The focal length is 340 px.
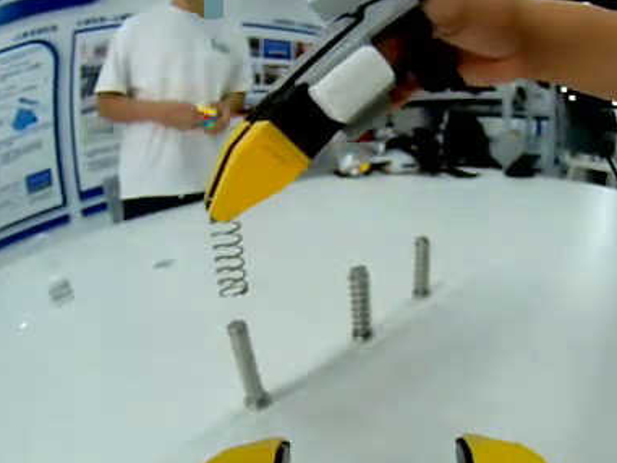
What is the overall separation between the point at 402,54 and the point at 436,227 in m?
0.461

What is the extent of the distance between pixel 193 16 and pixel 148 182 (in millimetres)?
559

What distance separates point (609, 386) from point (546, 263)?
0.820 ft

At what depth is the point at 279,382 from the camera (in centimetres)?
21.7

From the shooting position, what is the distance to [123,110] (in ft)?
2.903

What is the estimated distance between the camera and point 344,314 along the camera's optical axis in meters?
0.299

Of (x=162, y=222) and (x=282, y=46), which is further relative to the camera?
(x=282, y=46)

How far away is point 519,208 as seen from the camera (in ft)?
2.249

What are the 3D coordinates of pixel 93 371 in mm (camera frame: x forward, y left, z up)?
(241, 196, -111)

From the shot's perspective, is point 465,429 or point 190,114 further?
point 190,114

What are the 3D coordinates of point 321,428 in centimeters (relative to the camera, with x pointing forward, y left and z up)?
(17.3, -0.4, -11.1)

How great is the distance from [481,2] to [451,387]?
0.228 m

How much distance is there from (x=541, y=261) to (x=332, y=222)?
37.2 centimetres

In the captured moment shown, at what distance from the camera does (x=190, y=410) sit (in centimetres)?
19.5

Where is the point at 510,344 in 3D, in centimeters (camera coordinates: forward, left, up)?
(22.1, -15.5, -8.5)

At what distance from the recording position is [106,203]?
6.218 ft

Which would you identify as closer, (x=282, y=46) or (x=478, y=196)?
(x=478, y=196)

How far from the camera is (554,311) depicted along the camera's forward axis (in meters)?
0.254

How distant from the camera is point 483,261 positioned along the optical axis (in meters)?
0.388

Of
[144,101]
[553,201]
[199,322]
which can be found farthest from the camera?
[144,101]

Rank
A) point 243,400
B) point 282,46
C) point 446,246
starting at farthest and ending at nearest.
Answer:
point 282,46 → point 446,246 → point 243,400

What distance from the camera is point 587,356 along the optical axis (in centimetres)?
18.3

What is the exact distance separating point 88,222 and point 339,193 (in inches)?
67.15
